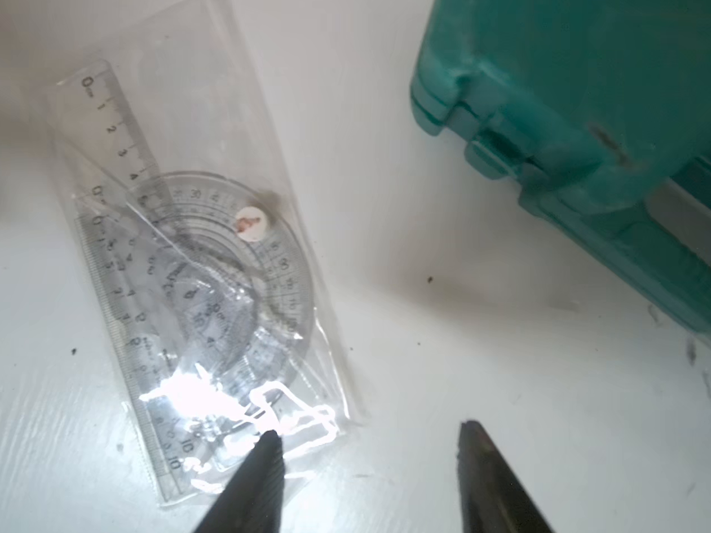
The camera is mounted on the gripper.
- gripper-frame offset to the green case @ (644, 47)?
- 69 mm to the right, 85 mm up and 41 mm forward
